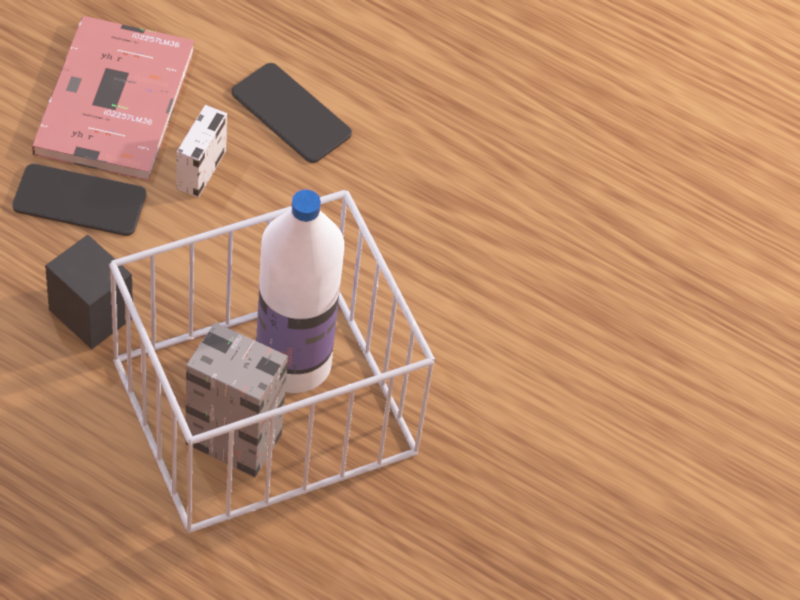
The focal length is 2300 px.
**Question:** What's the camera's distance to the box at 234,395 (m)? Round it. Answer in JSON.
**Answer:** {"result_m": 2.4}

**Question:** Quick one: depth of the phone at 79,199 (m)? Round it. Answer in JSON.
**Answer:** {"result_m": 2.7}

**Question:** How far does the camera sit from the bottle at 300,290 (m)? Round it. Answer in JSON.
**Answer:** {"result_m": 2.4}

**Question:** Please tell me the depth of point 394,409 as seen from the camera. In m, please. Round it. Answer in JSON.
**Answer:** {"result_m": 2.6}

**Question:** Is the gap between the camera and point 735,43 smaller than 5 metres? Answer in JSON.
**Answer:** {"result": true}

